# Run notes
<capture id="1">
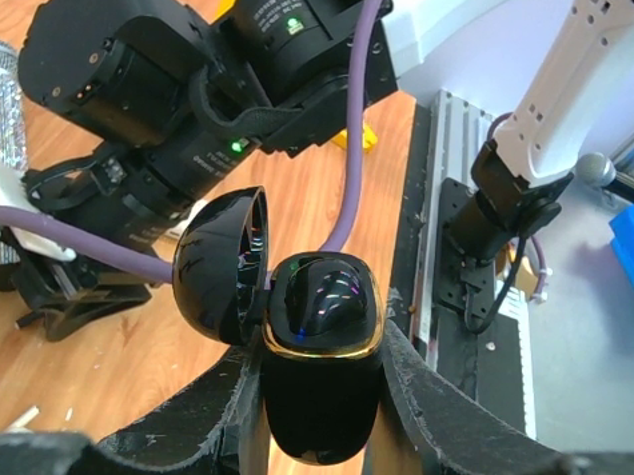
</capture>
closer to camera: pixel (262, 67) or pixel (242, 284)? pixel (242, 284)
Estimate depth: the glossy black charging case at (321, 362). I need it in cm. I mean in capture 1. roughly 9.8 centimetres
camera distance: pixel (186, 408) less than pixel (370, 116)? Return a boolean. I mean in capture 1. true
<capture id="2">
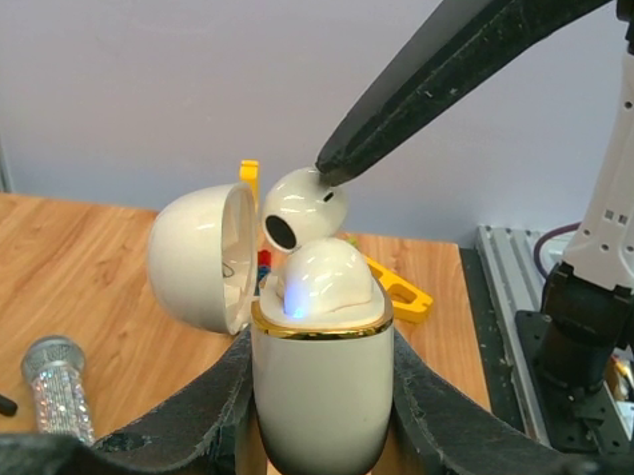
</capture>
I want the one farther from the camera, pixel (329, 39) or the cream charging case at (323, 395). pixel (329, 39)
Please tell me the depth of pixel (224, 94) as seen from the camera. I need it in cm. roughly 79.0 centimetres
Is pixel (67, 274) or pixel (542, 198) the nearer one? pixel (67, 274)
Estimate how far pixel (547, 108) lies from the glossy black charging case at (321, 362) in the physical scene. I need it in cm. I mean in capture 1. roughly 43.5 centimetres
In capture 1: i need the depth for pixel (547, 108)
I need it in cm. roughly 47.0 centimetres
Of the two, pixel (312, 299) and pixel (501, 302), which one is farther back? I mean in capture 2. pixel (501, 302)
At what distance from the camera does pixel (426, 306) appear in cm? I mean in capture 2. roughly 64.0 centimetres
